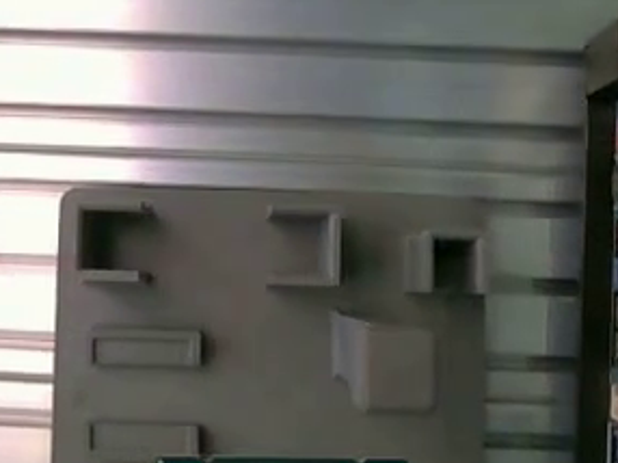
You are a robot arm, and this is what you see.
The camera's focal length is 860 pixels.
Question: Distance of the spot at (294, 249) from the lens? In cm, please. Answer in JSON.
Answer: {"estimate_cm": 43.8}

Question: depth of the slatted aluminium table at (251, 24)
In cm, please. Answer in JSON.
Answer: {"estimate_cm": 44.9}

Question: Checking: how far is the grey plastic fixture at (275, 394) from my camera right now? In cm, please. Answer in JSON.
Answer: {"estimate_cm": 43.3}

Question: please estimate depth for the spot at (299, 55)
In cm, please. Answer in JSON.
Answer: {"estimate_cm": 45.1}

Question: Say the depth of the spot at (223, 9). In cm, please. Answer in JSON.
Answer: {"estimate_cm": 44.9}

